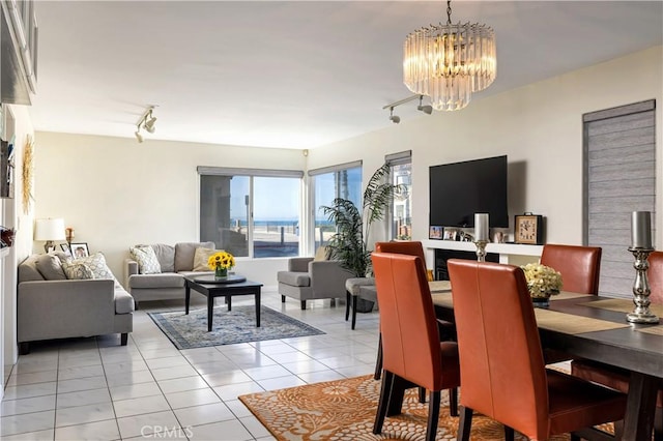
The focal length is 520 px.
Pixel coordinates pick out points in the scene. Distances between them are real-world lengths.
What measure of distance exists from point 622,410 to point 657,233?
2183 mm

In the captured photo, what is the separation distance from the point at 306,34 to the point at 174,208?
5.28m

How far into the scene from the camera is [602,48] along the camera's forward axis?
3787 millimetres

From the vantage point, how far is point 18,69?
179cm

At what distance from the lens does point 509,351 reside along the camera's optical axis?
192cm

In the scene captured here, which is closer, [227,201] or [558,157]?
[558,157]

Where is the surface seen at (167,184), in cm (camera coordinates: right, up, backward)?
(-256, 56, -809)

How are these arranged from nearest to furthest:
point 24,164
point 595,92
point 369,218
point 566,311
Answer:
point 566,311, point 595,92, point 24,164, point 369,218

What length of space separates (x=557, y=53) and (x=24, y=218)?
5.28 m

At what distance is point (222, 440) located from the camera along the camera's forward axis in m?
2.69

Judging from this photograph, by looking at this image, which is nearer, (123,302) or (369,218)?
(123,302)

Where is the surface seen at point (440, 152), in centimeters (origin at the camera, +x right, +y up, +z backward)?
(124, 77, -591)

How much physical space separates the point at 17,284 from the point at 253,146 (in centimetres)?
482

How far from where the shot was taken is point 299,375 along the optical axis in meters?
3.85

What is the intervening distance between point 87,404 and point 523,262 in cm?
391

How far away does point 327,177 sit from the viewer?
28.7 ft

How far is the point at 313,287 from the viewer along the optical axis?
21.9 feet

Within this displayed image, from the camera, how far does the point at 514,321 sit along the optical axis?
1858 mm

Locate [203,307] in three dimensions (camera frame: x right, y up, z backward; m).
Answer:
(-1.68, -1.15, -6.82)

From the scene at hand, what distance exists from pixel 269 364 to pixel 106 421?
55.7 inches

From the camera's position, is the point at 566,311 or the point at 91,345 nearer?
the point at 566,311

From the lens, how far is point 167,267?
7.62 meters

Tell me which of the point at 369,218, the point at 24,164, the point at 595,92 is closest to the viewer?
the point at 595,92
